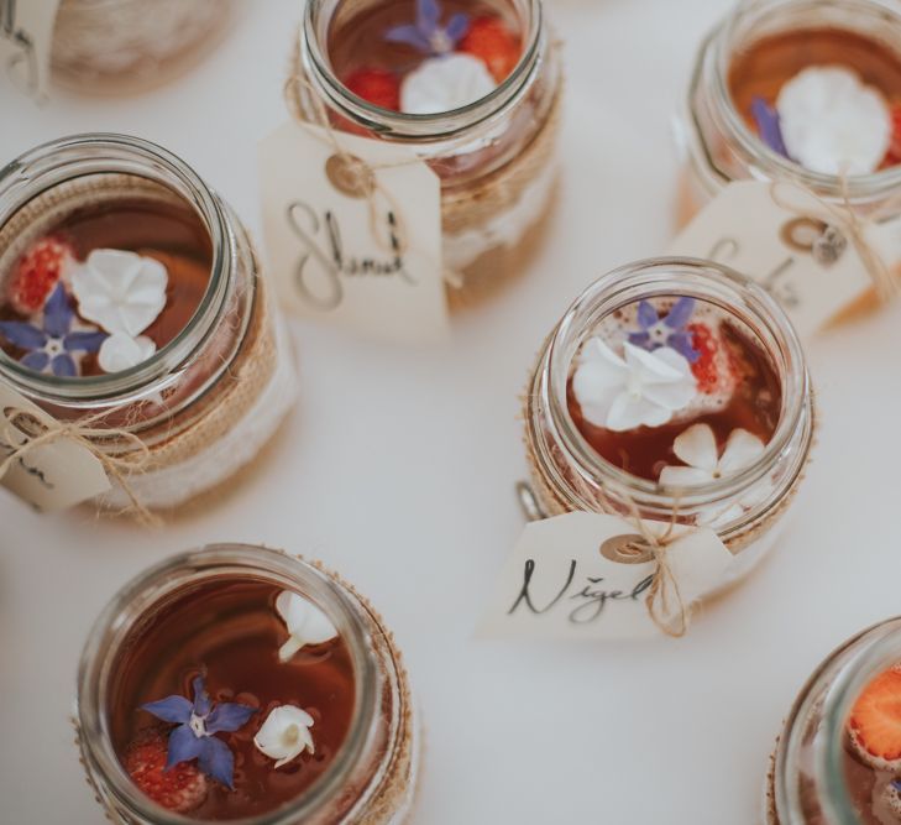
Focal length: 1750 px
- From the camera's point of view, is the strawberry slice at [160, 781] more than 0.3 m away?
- Yes.
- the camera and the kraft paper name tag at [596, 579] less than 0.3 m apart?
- No.
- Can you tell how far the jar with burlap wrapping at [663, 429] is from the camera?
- 0.483 m.
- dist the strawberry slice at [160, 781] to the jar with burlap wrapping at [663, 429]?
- 0.164 m.
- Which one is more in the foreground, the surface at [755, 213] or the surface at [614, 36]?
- The surface at [755, 213].
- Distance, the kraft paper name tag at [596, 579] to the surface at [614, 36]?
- 0.208 m.
